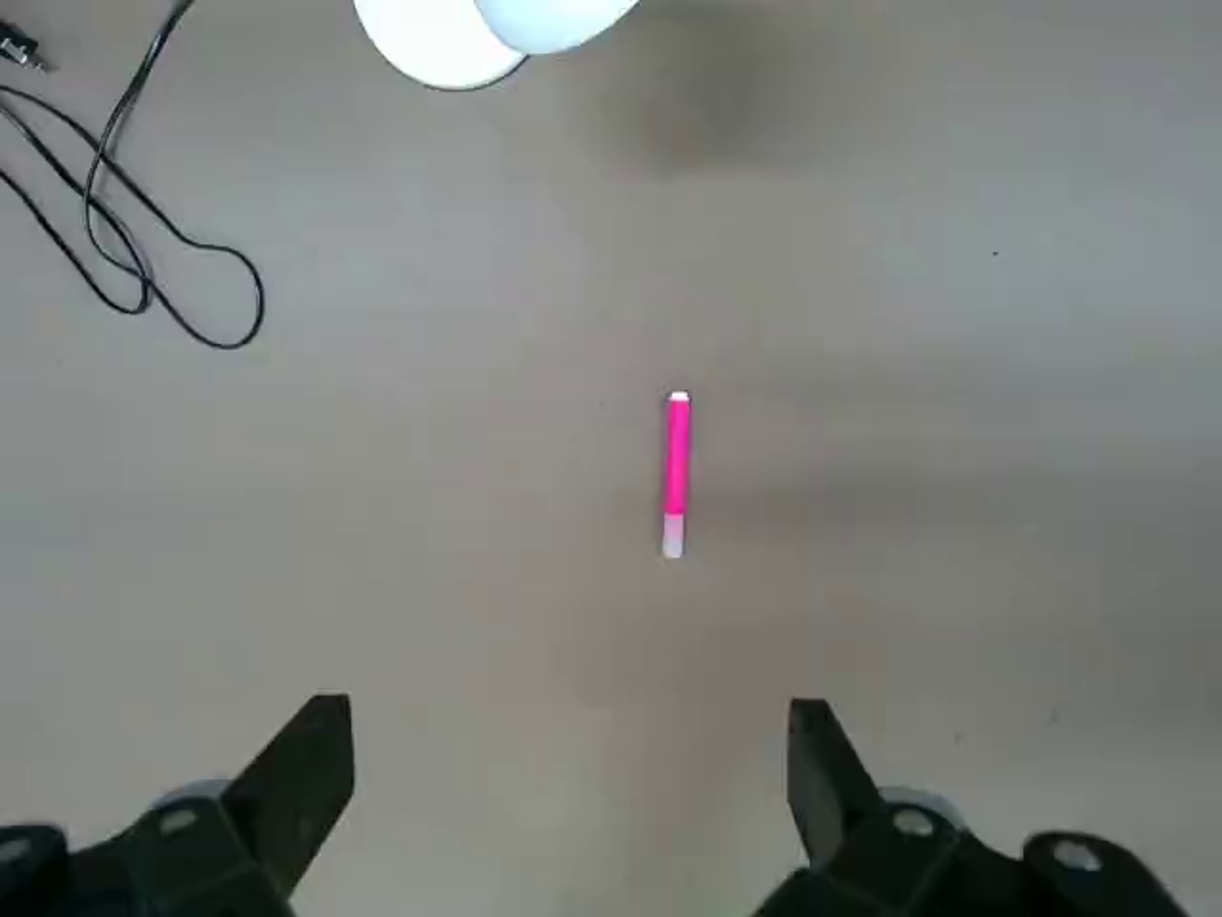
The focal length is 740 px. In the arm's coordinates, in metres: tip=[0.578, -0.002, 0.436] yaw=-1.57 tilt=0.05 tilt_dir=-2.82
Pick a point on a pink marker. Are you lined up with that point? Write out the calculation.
Pink marker: pixel (680, 402)
Spot straight below the gripper: (603, 435)
Gap right in the picture ≈ 0.060 m
Gap up in the picture ≈ 0.027 m
Picture right, in the arm's axes = (cos(yaw), sin(yaw)) = (cos(-1.57), sin(-1.57)) = (0.001, -1.000)
Picture up, in the arm's axes = (-sin(yaw), cos(yaw)) = (1.000, 0.001)
Move = gap right * picture right + gap up * picture up = 0.060 * (0.001, -1.000) + 0.027 * (1.000, 0.001) = (0.027, -0.060) m
New position = tip + move = (0.578, -0.002) + (0.027, -0.060) = (0.605, -0.062) m
Distance to move = sqrt(0.027^2 + (-0.060)^2) = 0.066 m
Lined up (within 0.02 m)? 0.066 >= 0.02, so no
